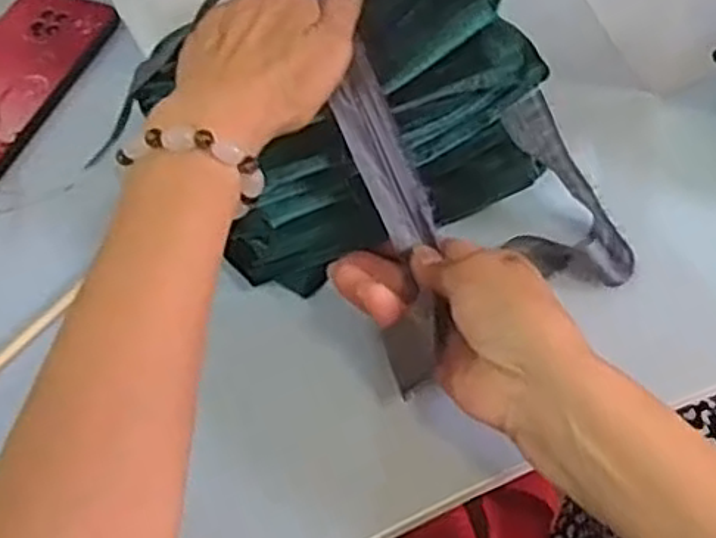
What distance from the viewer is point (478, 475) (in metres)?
0.412

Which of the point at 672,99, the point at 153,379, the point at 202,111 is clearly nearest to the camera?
the point at 153,379

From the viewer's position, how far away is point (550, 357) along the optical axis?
0.352 meters

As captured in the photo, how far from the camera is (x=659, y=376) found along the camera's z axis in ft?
1.431

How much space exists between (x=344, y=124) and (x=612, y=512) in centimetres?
21.5

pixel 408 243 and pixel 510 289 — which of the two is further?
pixel 408 243

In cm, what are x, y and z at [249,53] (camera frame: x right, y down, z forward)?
(-5.0, -10.0, 38.5)

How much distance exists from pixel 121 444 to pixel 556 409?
0.549 ft

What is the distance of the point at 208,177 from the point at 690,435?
0.722 ft

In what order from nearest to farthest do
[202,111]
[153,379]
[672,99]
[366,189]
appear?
[153,379] < [202,111] < [366,189] < [672,99]

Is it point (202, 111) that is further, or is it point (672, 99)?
point (672, 99)

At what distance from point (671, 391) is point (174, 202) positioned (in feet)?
0.878

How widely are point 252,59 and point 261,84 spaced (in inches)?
0.66

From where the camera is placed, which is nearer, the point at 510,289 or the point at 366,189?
the point at 510,289

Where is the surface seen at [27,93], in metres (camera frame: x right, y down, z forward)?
(-0.207, -0.112, 0.538)

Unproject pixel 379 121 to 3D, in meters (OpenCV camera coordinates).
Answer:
(0.011, -0.076, 0.424)

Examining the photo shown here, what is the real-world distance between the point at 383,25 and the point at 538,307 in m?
0.166

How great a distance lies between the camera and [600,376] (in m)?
0.350

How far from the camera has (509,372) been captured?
0.358m

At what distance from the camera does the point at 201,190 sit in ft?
1.117

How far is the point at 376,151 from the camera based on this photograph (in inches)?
16.85

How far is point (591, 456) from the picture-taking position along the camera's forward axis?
34.3 centimetres

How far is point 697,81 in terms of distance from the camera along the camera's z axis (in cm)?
47.7
